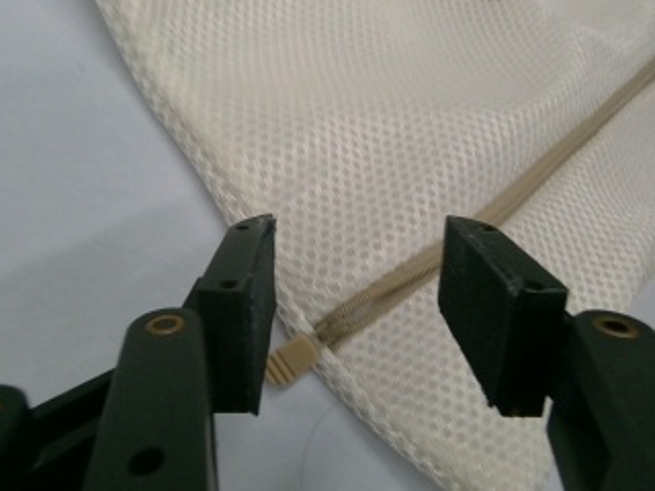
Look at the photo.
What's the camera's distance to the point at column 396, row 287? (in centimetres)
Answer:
Roughly 16.5 cm.
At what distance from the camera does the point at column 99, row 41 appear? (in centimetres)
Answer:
It's 16.0 cm away.
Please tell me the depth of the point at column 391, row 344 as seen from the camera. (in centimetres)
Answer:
Estimated at 15.8 cm.
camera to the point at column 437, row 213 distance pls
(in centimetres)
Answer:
I'd estimate 18.3 cm.
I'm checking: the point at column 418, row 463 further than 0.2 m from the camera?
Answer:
nope
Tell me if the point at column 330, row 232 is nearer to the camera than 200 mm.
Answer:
yep
